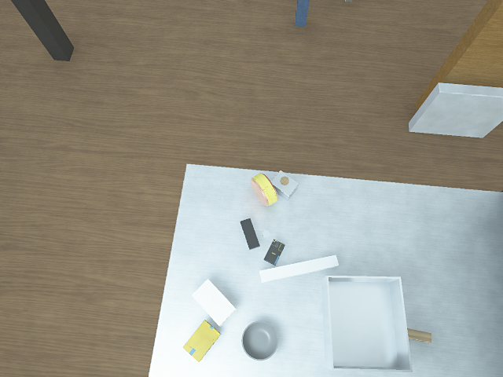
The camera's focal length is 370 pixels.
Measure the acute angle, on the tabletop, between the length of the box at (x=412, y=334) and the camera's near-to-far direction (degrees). 79°
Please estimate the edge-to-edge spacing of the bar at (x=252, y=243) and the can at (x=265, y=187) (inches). 2 inches
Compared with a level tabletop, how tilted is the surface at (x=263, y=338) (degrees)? 1°
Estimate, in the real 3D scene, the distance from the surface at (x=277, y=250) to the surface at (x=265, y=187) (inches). 6 inches
